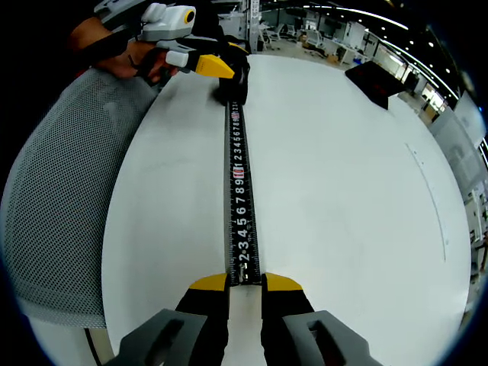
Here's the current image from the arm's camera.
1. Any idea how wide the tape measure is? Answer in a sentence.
The estimated width of the tape measure is 2.3 cm.
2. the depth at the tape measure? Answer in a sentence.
The tape measure is at a depth of 11.0 cm.
